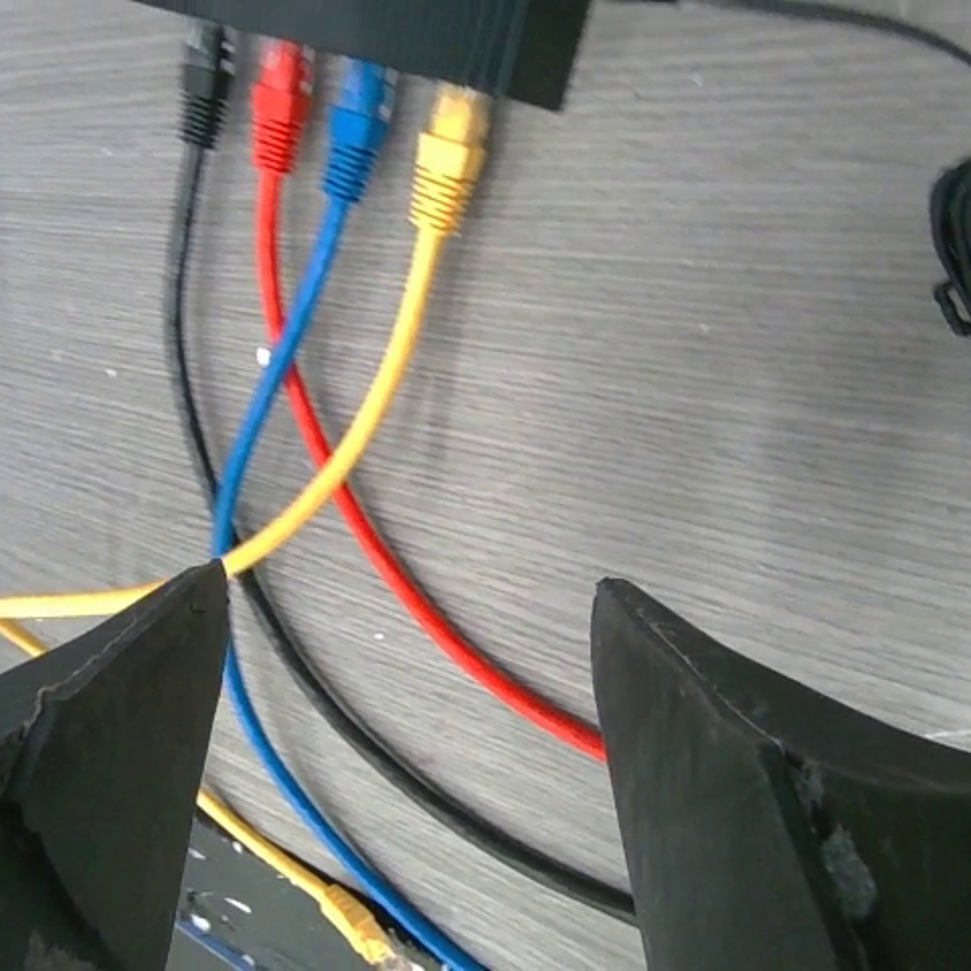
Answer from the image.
To grasp the red plug, the jaws have to slide left.
The remaining forward travel before the fingers are even with the red plug is 15 cm.
